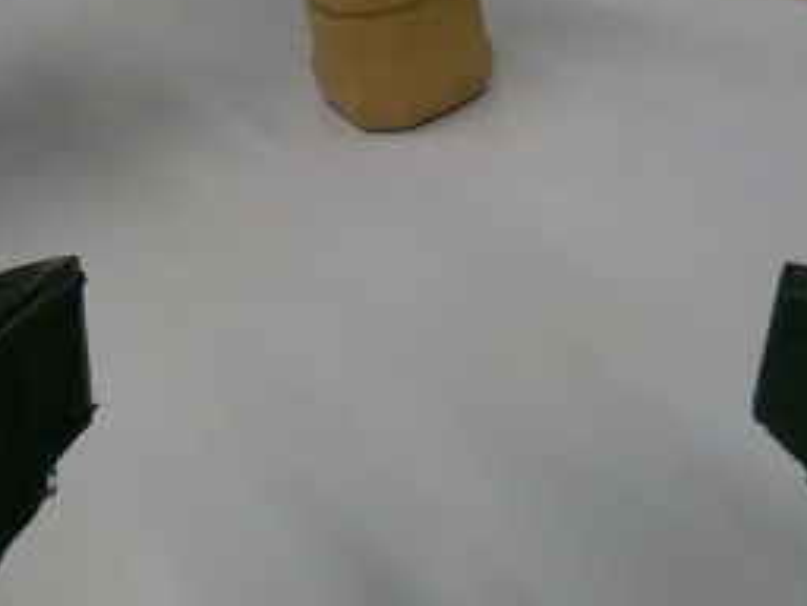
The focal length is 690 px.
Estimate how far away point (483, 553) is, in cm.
16.5
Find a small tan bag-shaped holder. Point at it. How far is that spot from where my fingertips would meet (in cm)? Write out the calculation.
Where the fingertips would meet: pixel (406, 267), depth ≈ 11.2 cm
Small tan bag-shaped holder: pixel (401, 45), depth ≈ 28.6 cm
Ahead = object depth − fingertip depth = 28.6 − 11.2 = 17.4 cm
Right of the fingertips ≈ 1.2 cm
Down from the fingertips ≈ -8.2 cm
Total distance = √(ahead² + right² + down²) = √(17.4² + 1.2² + (-8.2)²) = 19.3 cm
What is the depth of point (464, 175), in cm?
28.0
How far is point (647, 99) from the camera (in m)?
0.30
